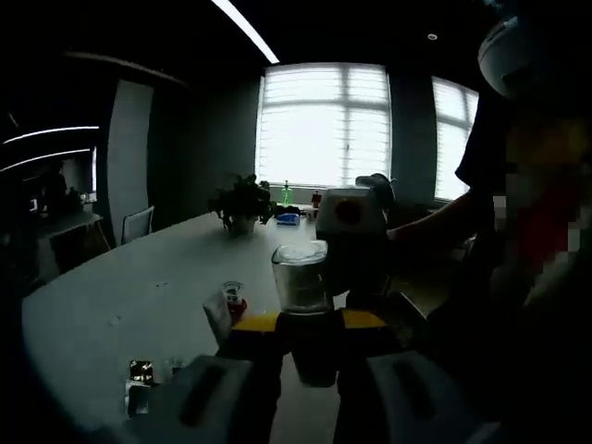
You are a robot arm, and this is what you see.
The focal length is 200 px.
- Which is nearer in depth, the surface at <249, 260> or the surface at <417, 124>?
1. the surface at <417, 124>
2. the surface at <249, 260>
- 2
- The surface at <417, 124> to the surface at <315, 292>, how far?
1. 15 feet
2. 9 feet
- 2
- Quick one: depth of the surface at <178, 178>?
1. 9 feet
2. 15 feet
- 1
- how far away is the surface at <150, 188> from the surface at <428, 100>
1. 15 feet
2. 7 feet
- 1
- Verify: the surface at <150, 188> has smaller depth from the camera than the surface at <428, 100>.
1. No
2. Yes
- 1
